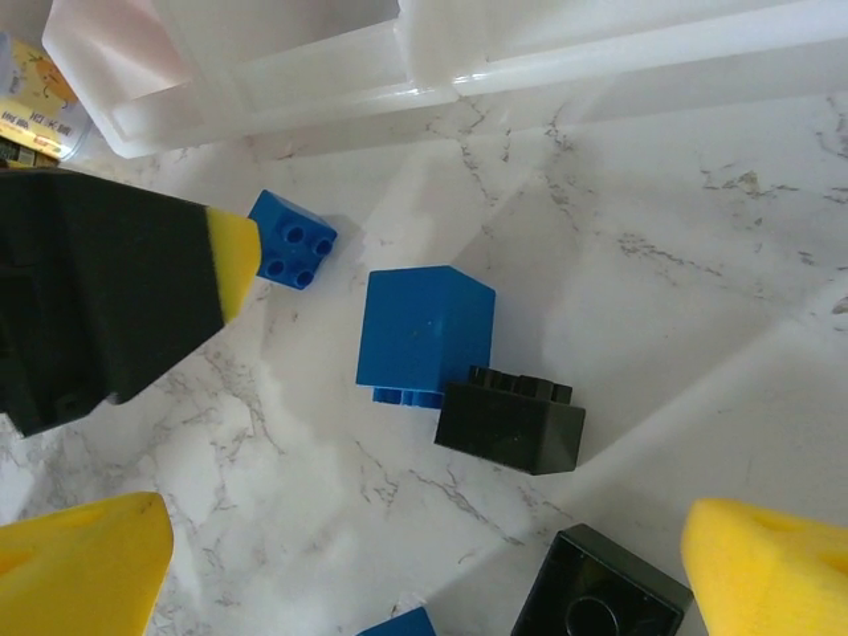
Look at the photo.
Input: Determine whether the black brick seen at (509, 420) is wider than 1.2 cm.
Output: yes
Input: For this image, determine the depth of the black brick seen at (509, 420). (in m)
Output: approximately 0.136 m
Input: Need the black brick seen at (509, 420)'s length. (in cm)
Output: approximately 4.2 cm
